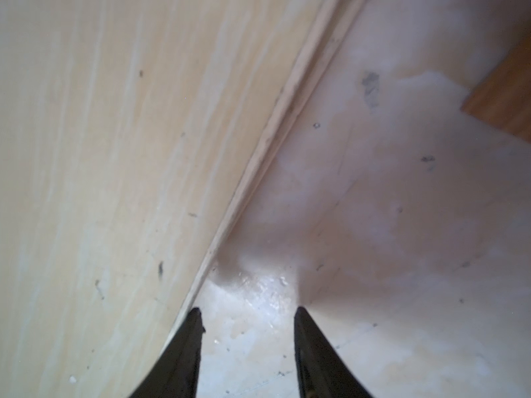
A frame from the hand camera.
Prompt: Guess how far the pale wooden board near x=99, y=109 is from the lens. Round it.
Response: 4 in

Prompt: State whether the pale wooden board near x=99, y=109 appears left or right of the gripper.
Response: left

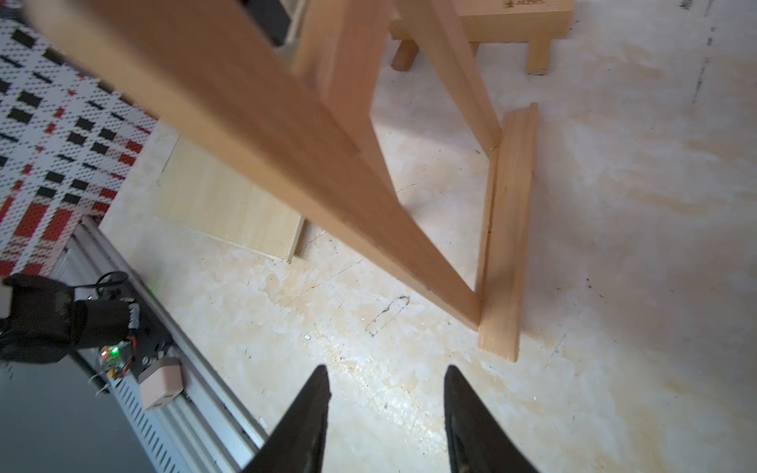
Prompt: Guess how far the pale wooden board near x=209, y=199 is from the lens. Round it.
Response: 15 in

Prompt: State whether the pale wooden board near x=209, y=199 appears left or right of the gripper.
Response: left

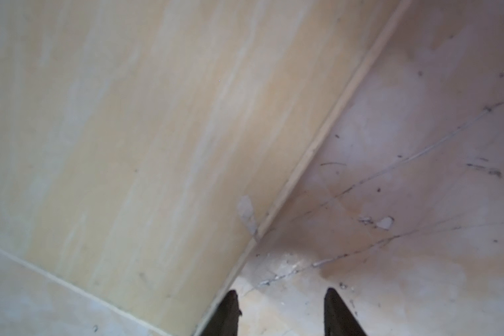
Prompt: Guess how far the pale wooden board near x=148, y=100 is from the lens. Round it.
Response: 3 in

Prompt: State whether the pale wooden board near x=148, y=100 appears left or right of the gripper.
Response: left

